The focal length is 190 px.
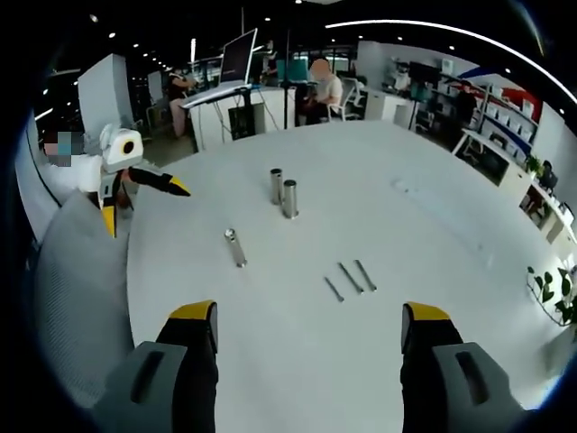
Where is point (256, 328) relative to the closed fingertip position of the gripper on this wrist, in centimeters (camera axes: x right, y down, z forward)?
(-5.2, 6.0, 6.4)

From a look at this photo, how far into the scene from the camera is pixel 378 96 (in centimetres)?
257.6

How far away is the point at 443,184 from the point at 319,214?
40.7 cm

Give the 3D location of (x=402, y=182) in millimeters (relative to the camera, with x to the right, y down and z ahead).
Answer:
(252, -94, 415)

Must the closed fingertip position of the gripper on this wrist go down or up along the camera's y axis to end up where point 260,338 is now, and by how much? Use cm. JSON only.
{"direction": "down", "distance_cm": 6.9}

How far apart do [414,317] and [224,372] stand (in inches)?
7.60

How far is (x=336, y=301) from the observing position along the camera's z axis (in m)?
0.216

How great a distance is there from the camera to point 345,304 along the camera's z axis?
0.213 meters

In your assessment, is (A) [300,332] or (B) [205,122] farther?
(B) [205,122]

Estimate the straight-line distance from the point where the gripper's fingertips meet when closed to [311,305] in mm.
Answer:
96

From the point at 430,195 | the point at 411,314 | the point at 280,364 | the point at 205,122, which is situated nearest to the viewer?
the point at 411,314

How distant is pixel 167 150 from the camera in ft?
7.879

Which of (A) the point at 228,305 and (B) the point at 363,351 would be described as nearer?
(B) the point at 363,351

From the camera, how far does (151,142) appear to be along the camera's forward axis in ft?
9.332

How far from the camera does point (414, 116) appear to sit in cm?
283.7

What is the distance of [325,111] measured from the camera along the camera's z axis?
1984 mm

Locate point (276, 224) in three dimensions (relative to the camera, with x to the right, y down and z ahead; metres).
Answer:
(-0.037, 0.005, 0.307)

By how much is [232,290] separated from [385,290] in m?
0.199

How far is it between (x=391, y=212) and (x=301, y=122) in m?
2.205

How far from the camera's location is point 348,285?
231 mm

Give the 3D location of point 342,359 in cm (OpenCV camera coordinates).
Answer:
(4.6, 14.9, 16.4)

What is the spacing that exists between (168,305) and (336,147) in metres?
0.559

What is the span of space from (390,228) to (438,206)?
179mm

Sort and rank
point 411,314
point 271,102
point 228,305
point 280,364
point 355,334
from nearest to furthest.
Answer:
point 411,314 → point 280,364 → point 355,334 → point 228,305 → point 271,102

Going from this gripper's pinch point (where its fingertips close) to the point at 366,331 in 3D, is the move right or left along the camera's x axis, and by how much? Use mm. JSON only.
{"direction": "right", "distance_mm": 74}

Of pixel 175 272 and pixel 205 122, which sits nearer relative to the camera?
pixel 175 272

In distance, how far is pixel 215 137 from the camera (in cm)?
177.9
